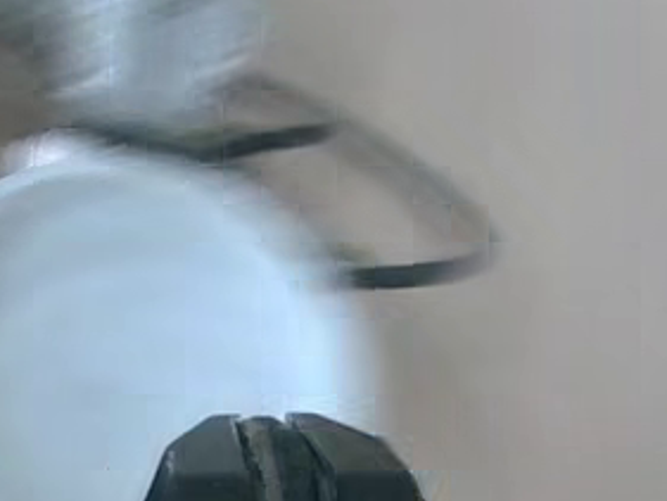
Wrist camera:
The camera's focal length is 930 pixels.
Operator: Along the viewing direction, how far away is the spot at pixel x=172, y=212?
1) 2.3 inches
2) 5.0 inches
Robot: 2)
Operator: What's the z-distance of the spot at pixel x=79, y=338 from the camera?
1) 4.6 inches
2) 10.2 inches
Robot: 1)
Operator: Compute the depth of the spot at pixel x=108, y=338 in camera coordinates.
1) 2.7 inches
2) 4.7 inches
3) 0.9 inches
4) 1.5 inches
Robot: 2)
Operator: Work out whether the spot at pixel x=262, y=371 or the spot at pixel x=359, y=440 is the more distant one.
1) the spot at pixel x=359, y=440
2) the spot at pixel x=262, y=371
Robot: 2)
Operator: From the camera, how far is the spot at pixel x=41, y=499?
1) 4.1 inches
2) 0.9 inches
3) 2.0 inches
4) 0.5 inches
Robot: 1)
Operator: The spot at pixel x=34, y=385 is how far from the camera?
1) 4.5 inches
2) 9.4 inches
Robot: 1)
